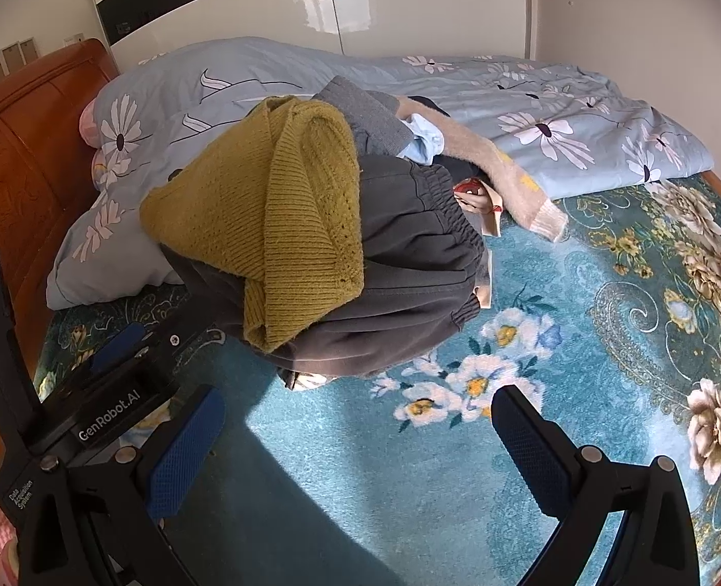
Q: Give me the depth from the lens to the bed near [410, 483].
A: Roughly 26.9 cm.
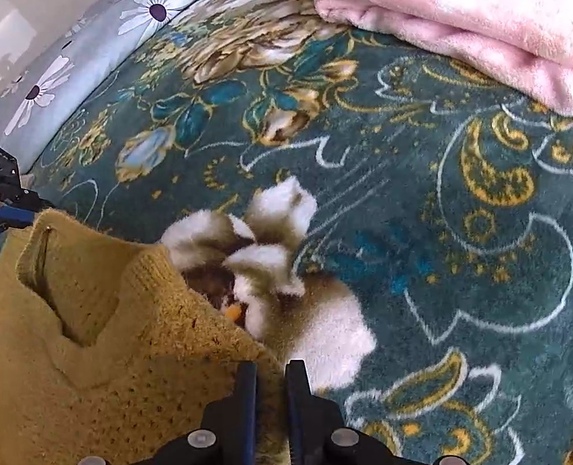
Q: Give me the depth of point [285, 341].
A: Roughly 16.6 cm.
